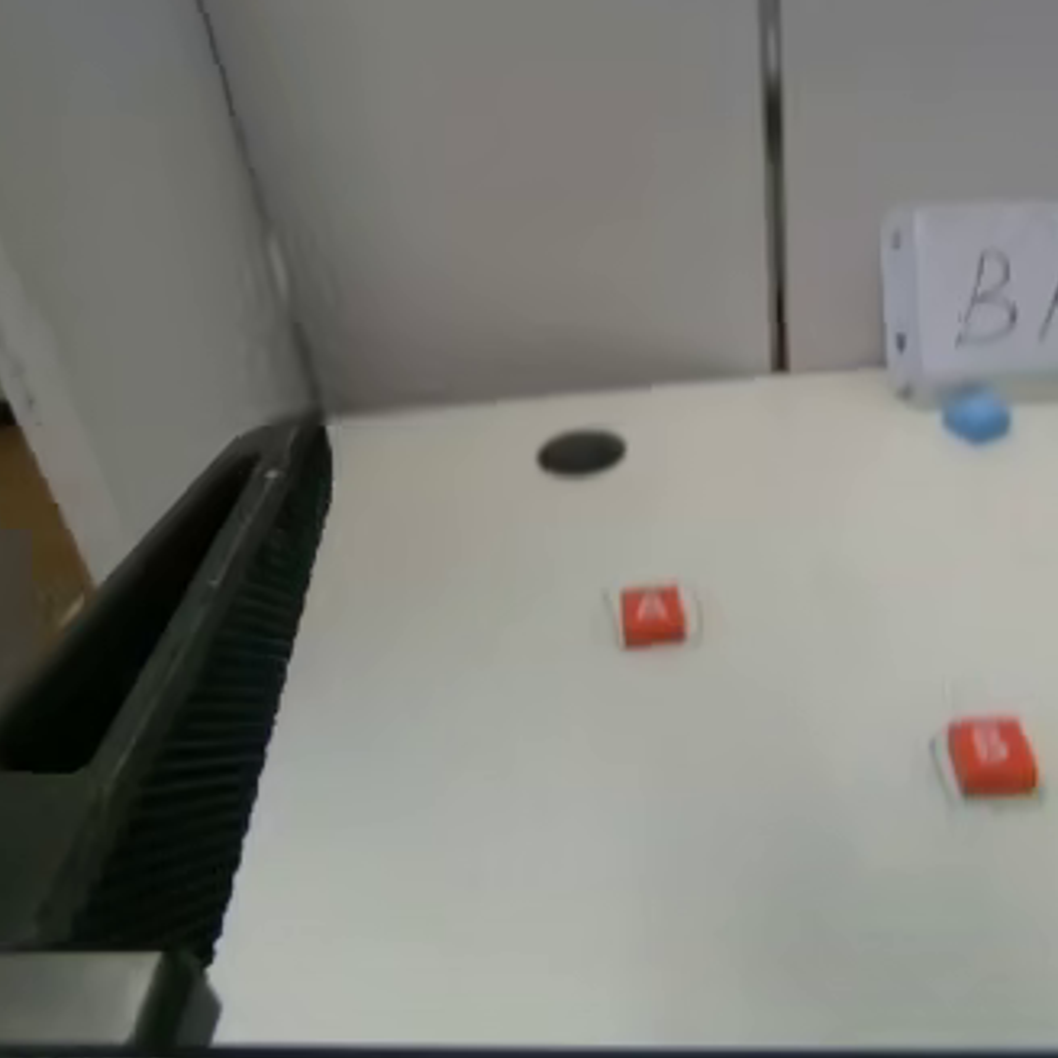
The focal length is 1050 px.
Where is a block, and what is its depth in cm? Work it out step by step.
Pixel: (991, 759)
Opposite edges: (946, 760), (1030, 754)
Span in the image = sqrt((1030 - 946)^2 + (760 - 754)^2) = 84 px
Real span: about 3.4 cm
Depth = focal length * real span / span in the image = 1050 * 3.4 / 84 = 42.5 cm
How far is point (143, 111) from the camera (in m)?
0.545
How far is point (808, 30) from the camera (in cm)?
62.5
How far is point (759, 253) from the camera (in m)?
0.699
